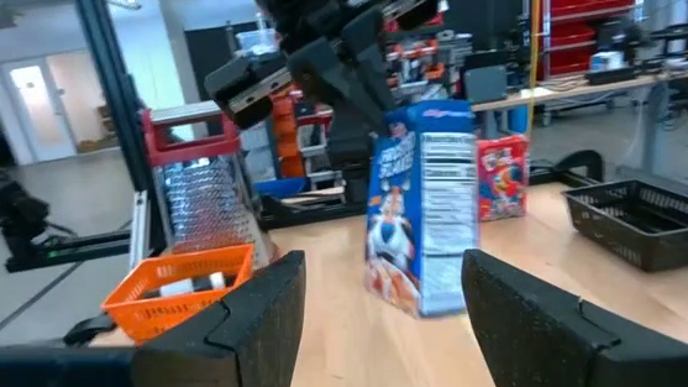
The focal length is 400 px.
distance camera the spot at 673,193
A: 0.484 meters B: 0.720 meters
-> A: 0.484 meters
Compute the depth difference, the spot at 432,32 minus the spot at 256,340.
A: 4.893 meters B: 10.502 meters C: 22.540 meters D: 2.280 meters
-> D: 2.280 meters
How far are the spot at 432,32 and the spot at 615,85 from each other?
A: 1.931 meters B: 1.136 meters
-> B: 1.136 meters
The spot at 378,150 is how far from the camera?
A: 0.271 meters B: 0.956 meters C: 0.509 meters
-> A: 0.271 meters
